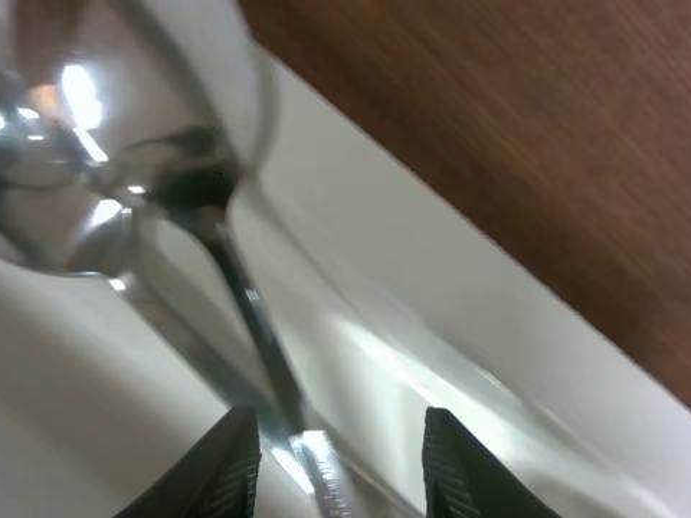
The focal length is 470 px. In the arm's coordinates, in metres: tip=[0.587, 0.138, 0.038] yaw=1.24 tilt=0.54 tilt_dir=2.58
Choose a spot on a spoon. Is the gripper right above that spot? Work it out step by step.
Spoon: pixel (239, 294)
Going straight down, the gripper lands at: (316, 390)
Offset right in the image ~ -0.022 m
Offset up in the image ~ 0.027 m
Image right, in the arm's axes = (cos(yaw), sin(yaw)) = (cos(1.24), sin(1.24)) = (0.325, 0.946)
Image up, in the arm's axes = (-sin(yaw), cos(yaw)) = (-0.946, 0.325)
Move = offset right * image right + offset up * image up = -0.022 * (0.325, 0.946) + 0.027 * (-0.946, 0.325) = (-0.033, -0.012) m
New position = tip + move = (0.587, 0.138) + (-0.033, -0.012) = (0.554, 0.126) m
Length of the move = sqrt((-0.033)**2 + (-0.012)**2) = 0.035 m
Lined up (within 0.02 m)? 0.035 >= 0.02, so no
